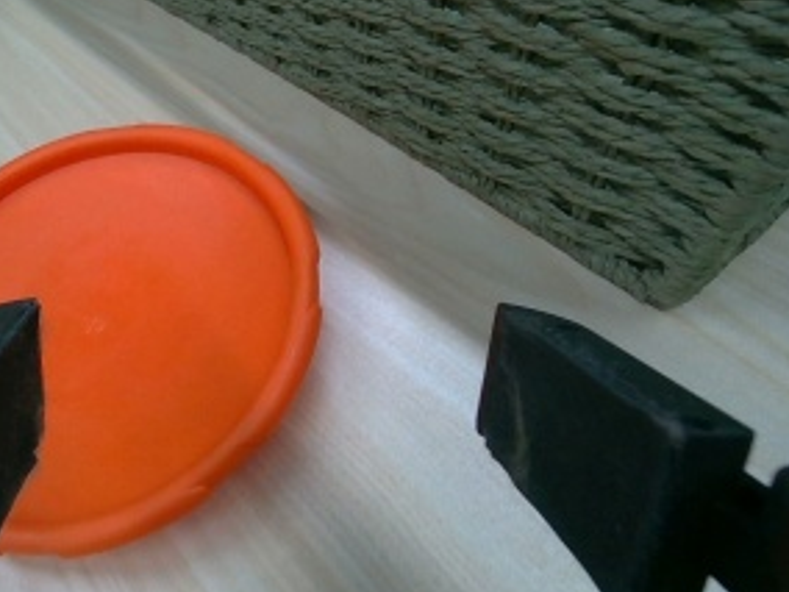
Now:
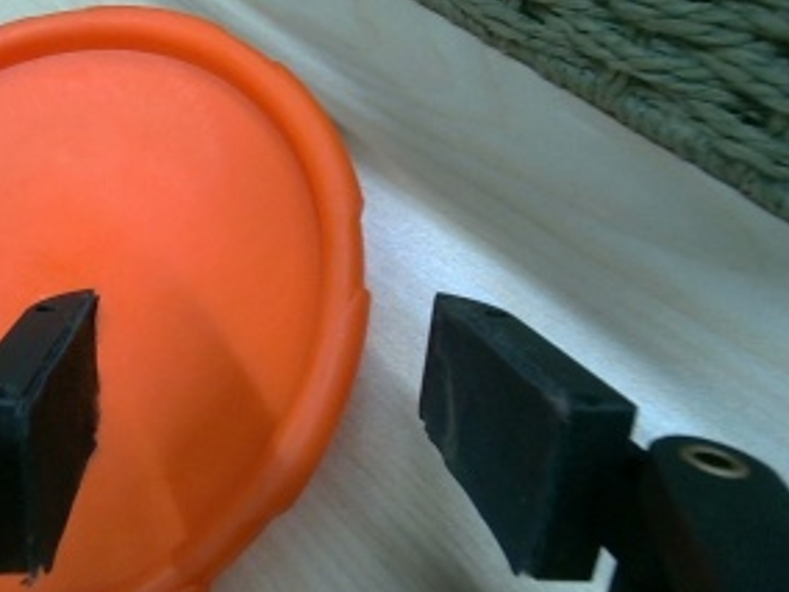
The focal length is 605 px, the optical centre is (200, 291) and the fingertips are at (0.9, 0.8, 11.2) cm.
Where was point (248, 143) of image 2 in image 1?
[242, 213]
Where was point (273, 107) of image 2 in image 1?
[261, 190]
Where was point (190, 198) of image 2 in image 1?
[202, 250]
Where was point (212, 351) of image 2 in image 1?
[213, 354]
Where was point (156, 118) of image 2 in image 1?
[180, 198]
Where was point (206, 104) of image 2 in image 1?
[215, 188]
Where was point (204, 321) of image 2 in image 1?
[210, 333]
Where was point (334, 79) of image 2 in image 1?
[307, 177]
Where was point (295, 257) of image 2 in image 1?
[274, 287]
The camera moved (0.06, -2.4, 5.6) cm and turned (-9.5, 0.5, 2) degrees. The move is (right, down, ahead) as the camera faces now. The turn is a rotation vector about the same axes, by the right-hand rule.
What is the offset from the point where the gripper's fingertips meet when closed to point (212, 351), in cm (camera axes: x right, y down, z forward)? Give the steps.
Same point in image 1: (213, 354)
Lens distortion: small
Without the rotation = (213, 354) rotated by (9.5, -0.5, -2) degrees = (208, 253)
Parallax in y = 253 - 351 = -98 px
Pixels from centre = 253 - 291 = -38 px
Depth = (focal length * move down - pixels from centre * move ahead) / parallax = (605 * (-2.4) - (-38) * 5.6) / (-98) = (-1452 - (-212.8)) / (-98) = -1239.2 / (-98) = 12.6 cm
Right of the camera = (x - centre x) * depth / focal length = (212 - 200) * 12.6 / 605 = 0.2 cm
Down from the camera = (y - centre y) * depth / focal length = (351 - 291) * 12.6 / 605 = 1.2 cm
Offset = (right, down, depth) - fingertips = (0.2, 1.2, 12.6) - (0.9, 0.8, 11.2) = (-0.7, 0.4, 1.4) cm
Would closing now pinch that exact spot? maybe
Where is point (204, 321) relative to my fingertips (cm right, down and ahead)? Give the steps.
Same point in image 1: (210, 333)
Lens distortion: small
Without the rotation = (210, 333) rotated by (9.5, -0.5, -2) degrees = (204, 232)
Parallax in y = 232 - 321 = -89 px
Pixels from centre = 232 - 291 = -59 px
Depth = (focal length * move down - pixels from centre * move ahead) / parallax = (605 * (-2.4) - (-59) * 5.6) / (-89) = (-1452 - (-330.4)) / (-89) = -1121.6 / (-89) = 12.6 cm
Right of the camera = (x - centre x) * depth / focal length = (204 - 200) * 12.6 / 605 = 0.1 cm
Down from the camera = (y - centre y) * depth / focal length = (321 - 291) * 12.6 / 605 = 0.6 cm
Offset = (right, down, depth) - fingertips = (0.1, 0.6, 12.6) - (0.9, 0.8, 11.2) = (-0.8, -0.2, 1.4) cm
Would closing now pinch that exact spot? maybe
